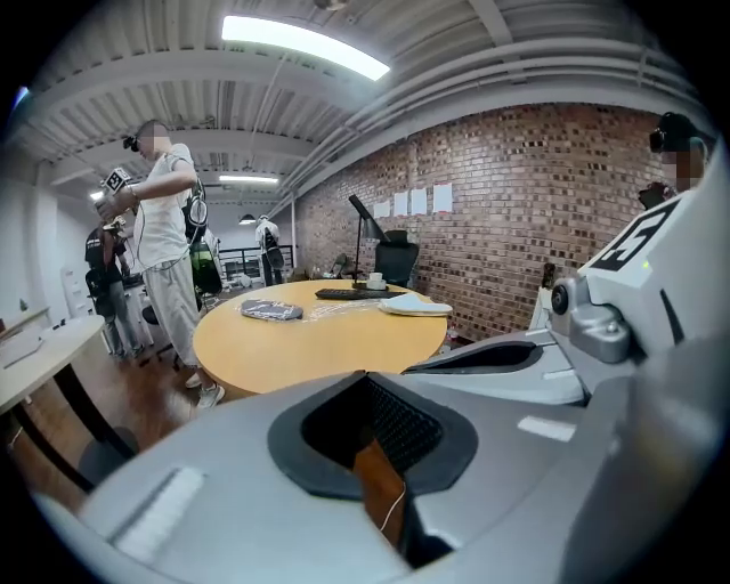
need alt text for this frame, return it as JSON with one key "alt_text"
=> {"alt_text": "Fisheye view of a workspace with a round wooden-topped table, a brick wall, and people wearing headgear and holding devices with printed markers."}
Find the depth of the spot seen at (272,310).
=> 1.9 feet
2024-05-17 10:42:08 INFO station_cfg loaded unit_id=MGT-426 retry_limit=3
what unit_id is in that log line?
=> The unit_id is MGT-426.
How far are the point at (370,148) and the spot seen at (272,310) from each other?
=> 9.2 feet
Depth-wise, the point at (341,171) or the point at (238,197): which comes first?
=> the point at (341,171)
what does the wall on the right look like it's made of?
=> It looks like it's made of brick.
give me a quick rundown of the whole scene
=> It's an indoor workspace seen through a fisheye lens, with a round yellowish table in the middle holding a few items, including a cup and a keyboard-like dark object. Several people are standing around, and at least one on the left wears headgear and holds a device with a black and white marker. There's a brick wall with papers on it, a white ceiling with pipes and bright lights, and grey gripper hardware up close.
